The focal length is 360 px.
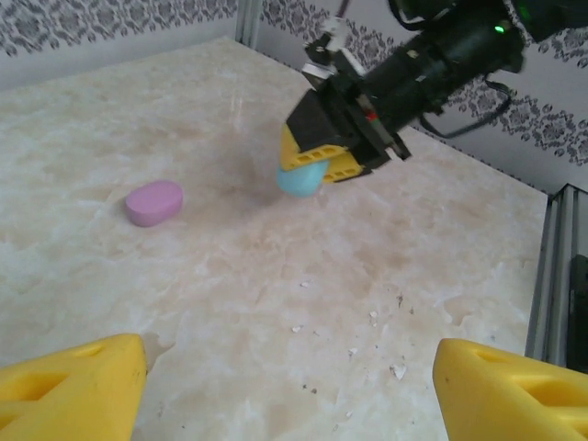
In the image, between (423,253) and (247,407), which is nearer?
(247,407)

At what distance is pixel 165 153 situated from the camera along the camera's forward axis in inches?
18.28

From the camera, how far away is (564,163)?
2.043 feet

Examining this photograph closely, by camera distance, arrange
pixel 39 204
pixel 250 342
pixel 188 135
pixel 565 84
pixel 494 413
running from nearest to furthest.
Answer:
pixel 494 413 → pixel 250 342 → pixel 39 204 → pixel 188 135 → pixel 565 84

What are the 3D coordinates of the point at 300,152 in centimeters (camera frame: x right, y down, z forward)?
(1.1, -5.9, 29.8)

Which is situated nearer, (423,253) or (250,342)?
(250,342)

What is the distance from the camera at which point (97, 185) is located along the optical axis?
401 millimetres

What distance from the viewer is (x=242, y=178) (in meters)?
0.461

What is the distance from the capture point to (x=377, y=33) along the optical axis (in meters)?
0.691

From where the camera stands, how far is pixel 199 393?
272 mm

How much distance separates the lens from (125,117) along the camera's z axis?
19.74 inches

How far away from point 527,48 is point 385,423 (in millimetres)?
611

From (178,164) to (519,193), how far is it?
53.0cm

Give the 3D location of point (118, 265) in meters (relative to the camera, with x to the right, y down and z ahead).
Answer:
(-0.158, 0.039, 0.334)

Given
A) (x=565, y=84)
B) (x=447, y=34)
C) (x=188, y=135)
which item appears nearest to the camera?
(x=447, y=34)

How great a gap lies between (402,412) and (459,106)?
1.898 ft

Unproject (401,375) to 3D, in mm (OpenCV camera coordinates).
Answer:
(100, 133, 316)

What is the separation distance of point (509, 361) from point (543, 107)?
690 millimetres

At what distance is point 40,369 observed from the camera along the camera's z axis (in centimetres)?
6.9

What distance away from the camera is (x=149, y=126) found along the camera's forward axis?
0.499 m

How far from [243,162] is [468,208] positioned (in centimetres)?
32.7

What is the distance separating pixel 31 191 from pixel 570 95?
0.769 metres

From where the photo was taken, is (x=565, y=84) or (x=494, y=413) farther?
(x=565, y=84)
